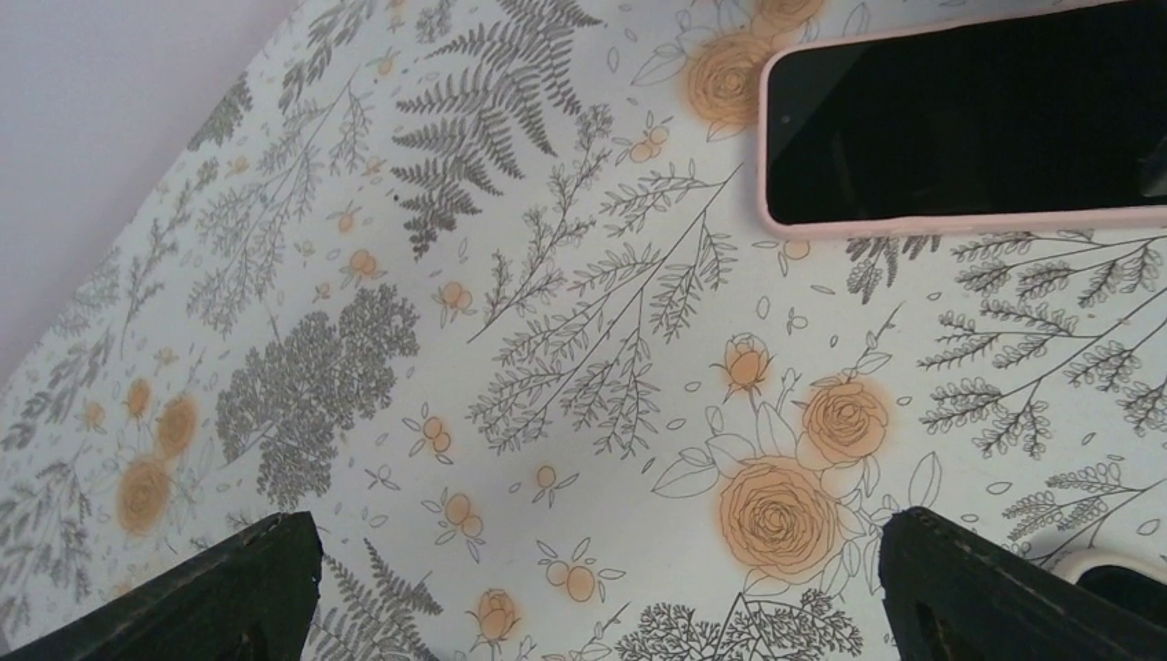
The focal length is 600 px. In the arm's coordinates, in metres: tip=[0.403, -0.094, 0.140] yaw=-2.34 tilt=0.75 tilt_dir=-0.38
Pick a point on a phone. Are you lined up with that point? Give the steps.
Phone: pixel (958, 127)
Going straight down, the gripper lands at: (722, 505)
Error right in the image ~ 0.091 m
Error up in the image ~ 0.127 m
Image right, in the arm's axes = (cos(yaw), sin(yaw)) = (cos(-2.34), sin(-2.34)) = (-0.696, -0.718)
Image up, in the arm's axes = (-sin(yaw), cos(yaw)) = (0.718, -0.696)
Move = error right * image right + error up * image up = 0.091 * (-0.696, -0.718) + 0.127 * (0.718, -0.696) = (0.028, -0.154) m
Target = tip + move = (0.403, -0.094) + (0.028, -0.154) = (0.431, -0.248) m
Distance to move = sqrt(0.028**2 + (-0.154)**2) = 0.157 m
Lined up (within 0.02 m)? 0.157 >= 0.02, so no
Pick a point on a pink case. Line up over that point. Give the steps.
Pink case: pixel (1131, 216)
Going straight down, the gripper lands at: (722, 505)
Error right in the image ~ 0.132 m
Error up in the image ~ 0.086 m
Image right, in the arm's axes = (cos(yaw), sin(yaw)) = (cos(-2.34), sin(-2.34)) = (-0.696, -0.718)
Image up, in the arm's axes = (-sin(yaw), cos(yaw)) = (0.718, -0.696)
Move = error right * image right + error up * image up = 0.132 * (-0.696, -0.718) + 0.086 * (0.718, -0.696) = (-0.030, -0.155) m
Target = tip + move = (0.403, -0.094) + (-0.030, -0.155) = (0.373, -0.249) m
Distance to move = sqrt((-0.030)**2 + (-0.155)**2) = 0.158 m
Lined up already (within 0.02 m)? 0.158 >= 0.02, so no
